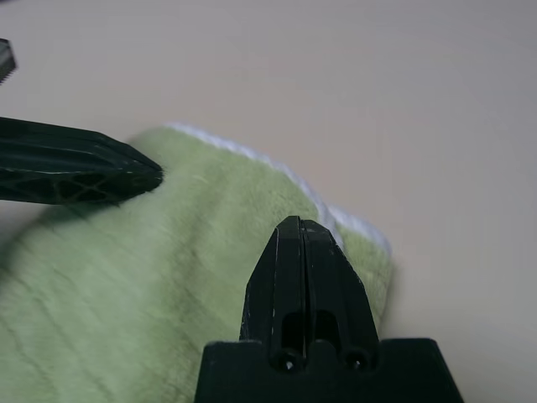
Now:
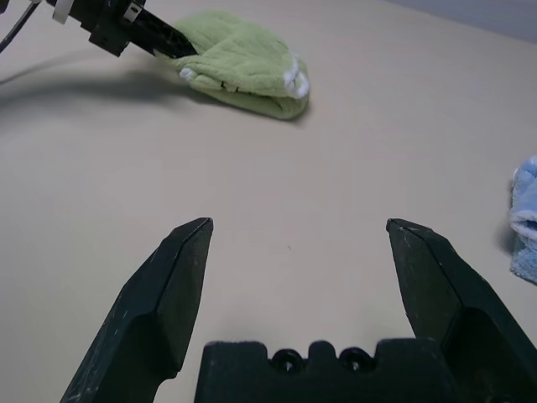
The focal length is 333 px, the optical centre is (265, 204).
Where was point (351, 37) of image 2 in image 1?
[389, 25]
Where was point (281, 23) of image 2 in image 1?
[288, 29]
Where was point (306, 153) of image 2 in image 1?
hidden
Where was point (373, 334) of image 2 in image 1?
out of view
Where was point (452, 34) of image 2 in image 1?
out of view
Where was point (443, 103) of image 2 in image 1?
out of view
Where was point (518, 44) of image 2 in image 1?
out of view
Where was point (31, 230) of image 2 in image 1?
out of view
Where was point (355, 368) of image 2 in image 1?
on the gripper
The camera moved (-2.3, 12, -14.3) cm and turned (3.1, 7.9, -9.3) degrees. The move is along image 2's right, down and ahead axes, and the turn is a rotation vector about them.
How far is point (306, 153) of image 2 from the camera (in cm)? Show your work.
In image 1: hidden, so can't triangulate
Depth ≈ 30.4 cm
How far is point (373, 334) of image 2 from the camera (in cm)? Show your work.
In image 1: out of view, so can't triangulate
Depth ≈ 18.9 cm
